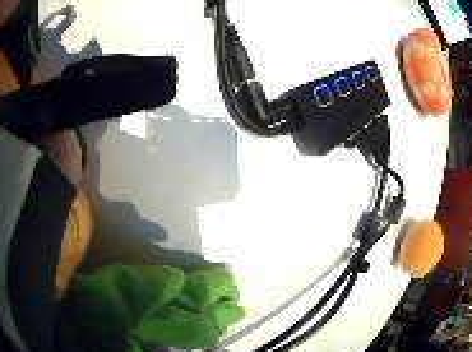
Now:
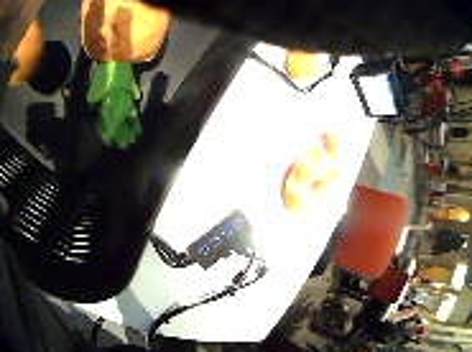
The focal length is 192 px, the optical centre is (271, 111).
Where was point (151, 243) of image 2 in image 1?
[214, 49]
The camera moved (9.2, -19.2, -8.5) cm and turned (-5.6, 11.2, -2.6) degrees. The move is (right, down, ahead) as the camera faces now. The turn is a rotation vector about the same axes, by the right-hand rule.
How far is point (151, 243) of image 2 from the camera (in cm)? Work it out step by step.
In image 1: (214, 49)
Lens distortion: too large to triangulate
Depth by eye ≈ 16.7 cm
